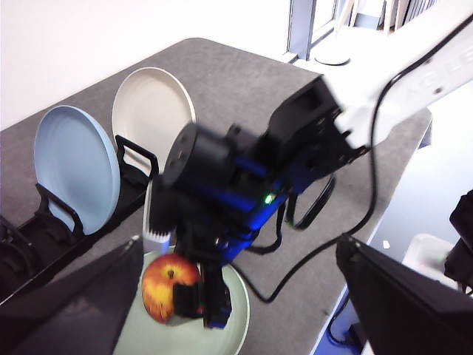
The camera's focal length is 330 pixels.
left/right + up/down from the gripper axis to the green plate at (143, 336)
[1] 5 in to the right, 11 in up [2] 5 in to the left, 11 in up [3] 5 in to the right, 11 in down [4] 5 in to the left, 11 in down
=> 4
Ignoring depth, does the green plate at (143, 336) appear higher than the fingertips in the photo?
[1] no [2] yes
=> 1
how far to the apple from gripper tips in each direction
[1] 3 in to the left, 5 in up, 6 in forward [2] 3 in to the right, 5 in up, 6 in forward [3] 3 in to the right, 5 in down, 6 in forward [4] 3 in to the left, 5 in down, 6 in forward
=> 4
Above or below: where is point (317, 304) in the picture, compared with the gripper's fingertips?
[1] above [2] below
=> 2
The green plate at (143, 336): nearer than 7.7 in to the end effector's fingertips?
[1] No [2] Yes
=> 1
